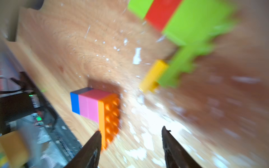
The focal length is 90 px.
distance from the yellow brick located at <153, 75> to pixel <117, 52>?
A) 30.7cm
B) 14.8cm
C) 7.1cm
=> C
Tell me the distance between the camera and the yellow brick located at <153, 75>.
A) 4.4cm
B) 2.2cm
C) 1.1cm
D) 8.6cm
=> D
Tell me the depth offset from pixel <124, 125> to pixel <58, 45>.
A) 7.7cm
B) 4.2cm
=> B
Which one's nearer, pixel <186, 96> or pixel <72, 30>?
A) pixel <186, 96>
B) pixel <72, 30>
=> A
depth of pixel <117, 52>
A) 53.3cm
B) 26.8cm
C) 6.8cm
D) 13.5cm
=> D
Check whether the distance from the camera to pixel <57, 145> is below 10cm.
A) Yes
B) No
=> B
In this picture, how far from the camera is pixel <232, 148>?
A) 6.3cm
B) 9.5cm
=> B
dist pixel <57, 145> to pixel <72, 30>?
A) 65.1cm
B) 30.4cm
C) 297.4cm
D) 139.1cm
=> B
